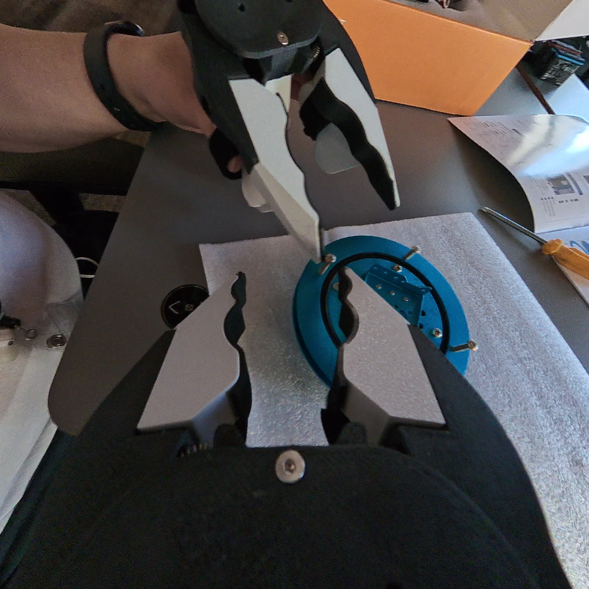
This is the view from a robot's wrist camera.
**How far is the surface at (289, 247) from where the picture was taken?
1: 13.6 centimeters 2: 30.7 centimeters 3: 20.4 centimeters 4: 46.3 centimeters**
3

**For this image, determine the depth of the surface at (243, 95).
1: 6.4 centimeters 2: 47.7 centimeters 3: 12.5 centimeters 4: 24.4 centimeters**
3

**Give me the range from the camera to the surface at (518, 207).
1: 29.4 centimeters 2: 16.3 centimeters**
1

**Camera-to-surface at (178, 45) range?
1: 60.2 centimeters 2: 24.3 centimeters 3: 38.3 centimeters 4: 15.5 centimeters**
4

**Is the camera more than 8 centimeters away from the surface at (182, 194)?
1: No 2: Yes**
2

